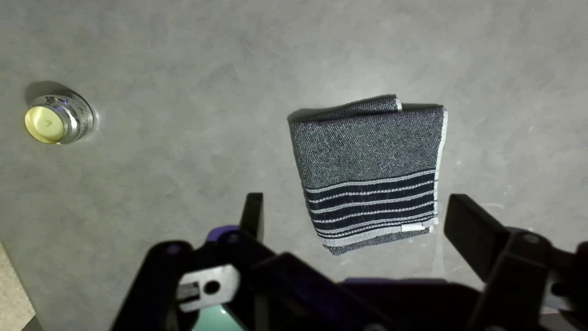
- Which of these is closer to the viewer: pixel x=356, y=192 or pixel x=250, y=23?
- Pixel x=250, y=23.
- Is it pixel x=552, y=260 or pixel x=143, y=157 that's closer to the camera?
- Pixel x=552, y=260.
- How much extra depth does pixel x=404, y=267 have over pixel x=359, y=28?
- 17.9 cm.
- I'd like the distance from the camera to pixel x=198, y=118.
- 55.4 cm.
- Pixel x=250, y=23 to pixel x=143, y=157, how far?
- 28.9 cm.
